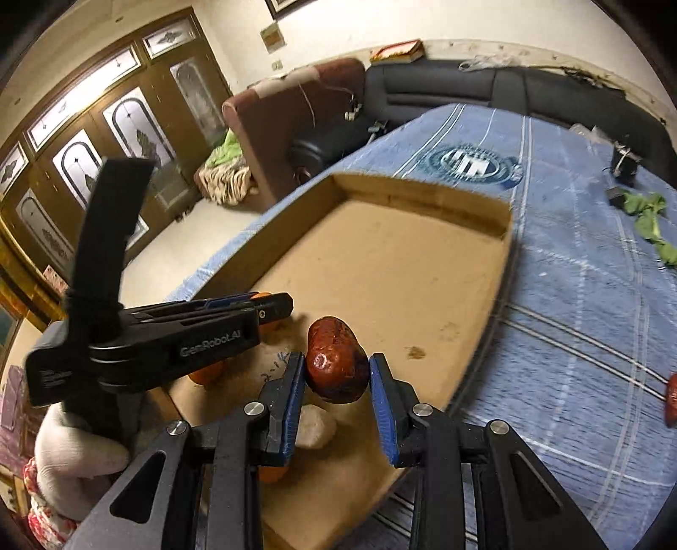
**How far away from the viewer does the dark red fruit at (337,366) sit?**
112 mm.

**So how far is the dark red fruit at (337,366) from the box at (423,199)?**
189 mm.

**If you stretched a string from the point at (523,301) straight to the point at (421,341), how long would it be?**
89 mm.

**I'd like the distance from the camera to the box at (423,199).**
228 mm.

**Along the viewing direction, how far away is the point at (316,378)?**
112 mm.

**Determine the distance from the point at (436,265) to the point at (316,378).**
140 mm.

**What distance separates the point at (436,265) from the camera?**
200 mm.

